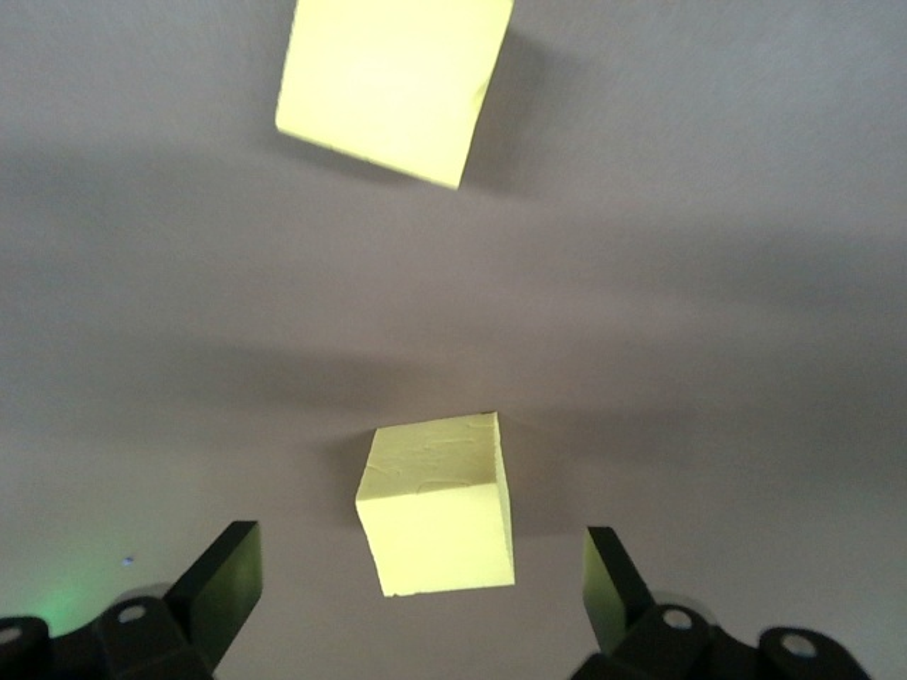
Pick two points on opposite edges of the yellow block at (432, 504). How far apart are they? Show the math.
Actual size: about 8.1 cm
Edges: (423, 422), (442, 591)
Apparent size = sqrt((442 - 423)^2 + (591 - 422)^2) = 170 px
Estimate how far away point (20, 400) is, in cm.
29.1
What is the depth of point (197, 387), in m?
0.285
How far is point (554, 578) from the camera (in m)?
0.330
